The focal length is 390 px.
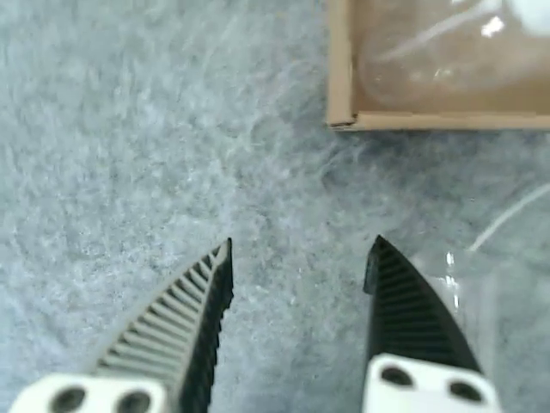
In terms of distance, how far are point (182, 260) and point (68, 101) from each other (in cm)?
9.7

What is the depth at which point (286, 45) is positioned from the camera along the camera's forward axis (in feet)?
0.603

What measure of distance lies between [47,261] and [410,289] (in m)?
0.188

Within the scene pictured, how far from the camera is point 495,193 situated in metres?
0.199

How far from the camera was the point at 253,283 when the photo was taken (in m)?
0.209

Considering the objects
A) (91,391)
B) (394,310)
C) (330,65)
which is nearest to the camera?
(91,391)

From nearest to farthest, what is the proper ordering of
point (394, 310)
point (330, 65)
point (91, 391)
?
point (91, 391)
point (394, 310)
point (330, 65)

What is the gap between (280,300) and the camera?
21.1cm

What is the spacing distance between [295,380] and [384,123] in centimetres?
15.4

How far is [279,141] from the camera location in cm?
19.3

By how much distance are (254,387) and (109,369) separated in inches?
6.12

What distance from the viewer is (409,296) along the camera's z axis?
0.339 ft

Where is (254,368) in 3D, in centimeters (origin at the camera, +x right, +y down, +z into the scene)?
(-1.1, 8.9, 21.9)

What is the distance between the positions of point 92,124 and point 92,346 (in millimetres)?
121

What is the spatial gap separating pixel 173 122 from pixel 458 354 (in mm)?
160

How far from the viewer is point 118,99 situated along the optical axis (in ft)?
0.624

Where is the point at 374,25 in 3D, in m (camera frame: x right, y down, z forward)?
(0.047, -0.086, 0.182)

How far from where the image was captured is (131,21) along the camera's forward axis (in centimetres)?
18.3

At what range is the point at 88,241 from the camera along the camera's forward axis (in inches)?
8.06

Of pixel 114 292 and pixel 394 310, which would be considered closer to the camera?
pixel 394 310

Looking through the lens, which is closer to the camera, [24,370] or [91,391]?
[91,391]

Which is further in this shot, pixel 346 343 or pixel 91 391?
pixel 346 343

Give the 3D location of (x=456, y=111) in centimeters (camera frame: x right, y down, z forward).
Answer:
(9.0, -4.9, 19.1)
